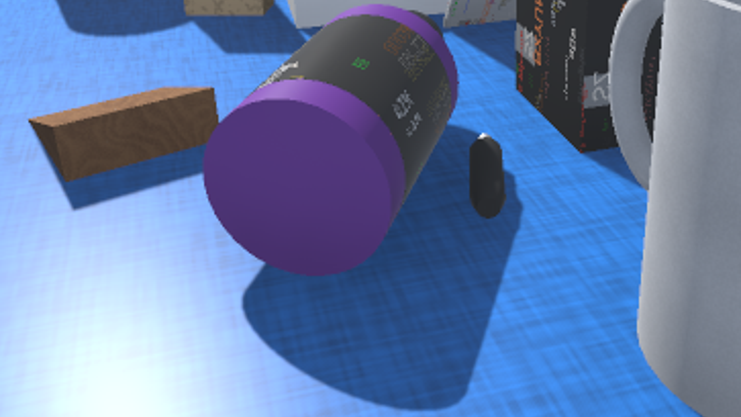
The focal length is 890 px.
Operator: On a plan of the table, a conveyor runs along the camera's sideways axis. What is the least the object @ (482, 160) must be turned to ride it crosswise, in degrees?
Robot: 7 deg
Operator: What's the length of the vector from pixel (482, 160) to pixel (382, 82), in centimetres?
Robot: 5.7cm
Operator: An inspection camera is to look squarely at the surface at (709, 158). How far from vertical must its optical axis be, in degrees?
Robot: 90 deg
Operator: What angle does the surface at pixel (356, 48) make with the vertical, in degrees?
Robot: 79 deg
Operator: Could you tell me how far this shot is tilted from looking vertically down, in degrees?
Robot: 60 deg
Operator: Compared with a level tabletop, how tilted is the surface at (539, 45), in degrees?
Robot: 90 deg
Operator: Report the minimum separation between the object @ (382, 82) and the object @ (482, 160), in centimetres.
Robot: 1.2cm
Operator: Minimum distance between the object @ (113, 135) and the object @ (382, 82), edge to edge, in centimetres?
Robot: 4.0cm
